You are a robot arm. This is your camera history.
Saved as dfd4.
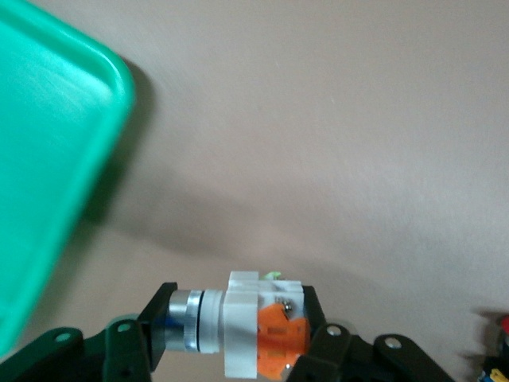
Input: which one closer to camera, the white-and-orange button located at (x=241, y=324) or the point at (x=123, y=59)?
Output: The white-and-orange button located at (x=241, y=324).
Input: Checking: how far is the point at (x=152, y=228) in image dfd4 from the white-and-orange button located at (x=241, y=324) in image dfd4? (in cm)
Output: Approximately 13.7 cm.
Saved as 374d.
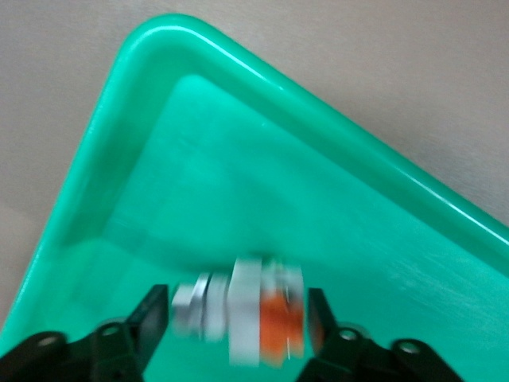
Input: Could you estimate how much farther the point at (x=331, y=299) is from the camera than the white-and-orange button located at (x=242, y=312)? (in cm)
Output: Approximately 4.2 cm.
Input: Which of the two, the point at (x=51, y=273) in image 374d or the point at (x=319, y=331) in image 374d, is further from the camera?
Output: The point at (x=51, y=273) in image 374d.
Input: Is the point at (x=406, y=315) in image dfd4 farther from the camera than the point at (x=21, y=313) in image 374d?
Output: Yep.
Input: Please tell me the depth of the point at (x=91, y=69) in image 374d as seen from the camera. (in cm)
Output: Approximately 15.8 cm.
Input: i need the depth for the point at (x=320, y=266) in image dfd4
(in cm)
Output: Approximately 24.3 cm.
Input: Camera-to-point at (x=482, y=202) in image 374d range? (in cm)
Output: Approximately 16.2 cm.
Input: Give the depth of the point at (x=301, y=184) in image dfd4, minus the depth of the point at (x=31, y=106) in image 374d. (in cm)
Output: 6.5 cm.
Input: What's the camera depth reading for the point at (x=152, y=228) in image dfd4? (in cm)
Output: Approximately 23.8 cm.
